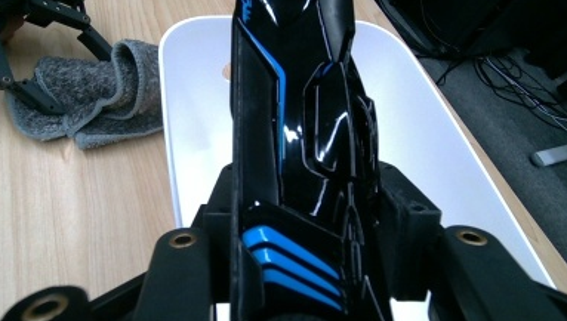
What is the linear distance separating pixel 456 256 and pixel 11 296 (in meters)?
0.295

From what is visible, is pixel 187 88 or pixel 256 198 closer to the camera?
pixel 256 198

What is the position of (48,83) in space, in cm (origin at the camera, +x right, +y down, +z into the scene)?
(-20.6, -6.7, 27.6)

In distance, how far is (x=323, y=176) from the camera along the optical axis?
7.3 cm

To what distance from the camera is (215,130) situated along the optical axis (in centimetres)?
32.7

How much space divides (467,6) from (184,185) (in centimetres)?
169.9

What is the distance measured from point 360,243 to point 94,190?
27.8 centimetres

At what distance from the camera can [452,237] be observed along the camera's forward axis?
0.228 feet

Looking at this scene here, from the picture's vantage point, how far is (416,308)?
11.60 inches

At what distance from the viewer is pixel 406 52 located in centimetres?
23.9

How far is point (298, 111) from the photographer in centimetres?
7.7

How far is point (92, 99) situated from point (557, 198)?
1.808 m

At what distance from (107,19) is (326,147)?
41.0cm

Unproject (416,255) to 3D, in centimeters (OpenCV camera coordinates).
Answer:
(3.1, 2.2, 7.5)

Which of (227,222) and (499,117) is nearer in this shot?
(227,222)

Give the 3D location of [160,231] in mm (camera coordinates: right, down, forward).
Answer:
(-107, 62, 277)

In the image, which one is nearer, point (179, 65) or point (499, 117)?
point (179, 65)

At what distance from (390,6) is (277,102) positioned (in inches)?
78.84

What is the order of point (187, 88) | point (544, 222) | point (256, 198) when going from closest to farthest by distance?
1. point (256, 198)
2. point (187, 88)
3. point (544, 222)

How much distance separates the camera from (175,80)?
0.238 meters

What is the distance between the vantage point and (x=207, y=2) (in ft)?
1.442

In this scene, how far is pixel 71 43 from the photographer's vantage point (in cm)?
34.8

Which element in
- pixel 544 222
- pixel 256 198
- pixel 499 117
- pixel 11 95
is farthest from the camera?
pixel 499 117
